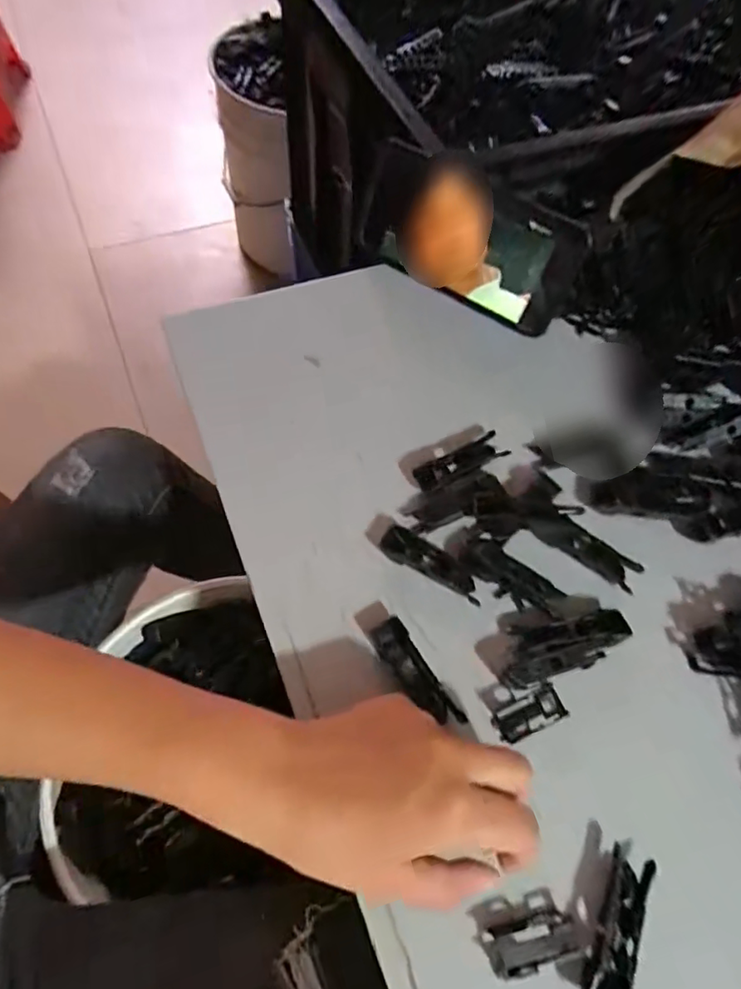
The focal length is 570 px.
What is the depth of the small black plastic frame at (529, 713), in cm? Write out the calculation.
Endpoints: (496, 730), (559, 696)
Real size ≈ 3.9 cm
Apparent size = √((559 − 496)² + (730 − 696)²) = 72 px
Distance = focal length × real size ÷ apparent size = 570 × 3.9 ÷ 72 = 30.9 cm
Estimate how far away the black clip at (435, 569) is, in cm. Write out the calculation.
Endpoints: (382, 535), (475, 584)
Real size ≈ 6.3 cm
Apparent size = √((475 − 382)² + (584 − 535)²) = 105 px
Distance = focal length × real size ÷ apparent size = 570 × 6.3 ÷ 105 = 34.2 cm
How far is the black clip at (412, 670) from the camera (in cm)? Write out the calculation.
Endpoints: (377, 623), (447, 724)
Real size ≈ 6.7 cm
Apparent size = √((447 − 377)² + (724 − 623)²) = 123 px
Distance = focal length × real size ÷ apparent size = 570 × 6.7 ÷ 123 = 31.0 cm
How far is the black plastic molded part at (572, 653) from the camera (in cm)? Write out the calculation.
Endpoints: (498, 677), (632, 630)
Real size ≈ 7.9 cm
Apparent size = √((632 − 498)² + (677 − 630)²) = 142 px
Distance = focal length × real size ÷ apparent size = 570 × 7.9 ÷ 142 = 31.7 cm
